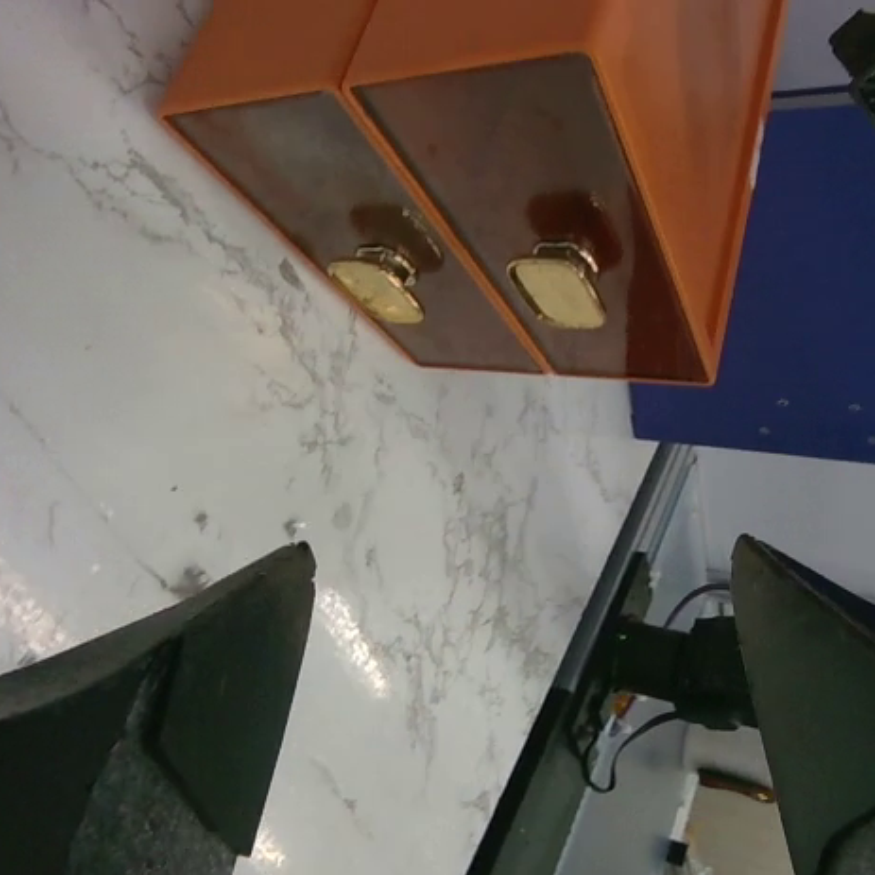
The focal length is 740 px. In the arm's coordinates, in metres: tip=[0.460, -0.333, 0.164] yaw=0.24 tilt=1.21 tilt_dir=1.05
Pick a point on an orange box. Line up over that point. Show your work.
Orange box: at (581, 133)
Spot straight below the gripper: (80, 487)
Error right in the picture ≈ 0.054 m
Error up in the picture ≈ 0.095 m
Picture right, in the arm's axes = (cos(yaw), sin(yaw)) = (cos(0.24), sin(0.24)) = (0.971, 0.238)
Picture up, in the arm's axes = (-sin(yaw), cos(yaw)) = (-0.238, 0.971)
Move = error right × picture right + error up × picture up = 0.054 × (0.971, 0.238) + 0.095 × (-0.238, 0.971) = (0.030, 0.105) m
New position = tip + move = (0.460, -0.333) + (0.030, 0.105) = (0.490, -0.228) m
Distance to move = √(0.030² + 0.105²) = 0.109 m
Lined up before the move (within 0.02 m)? 0.109 ≥ 0.02, so no
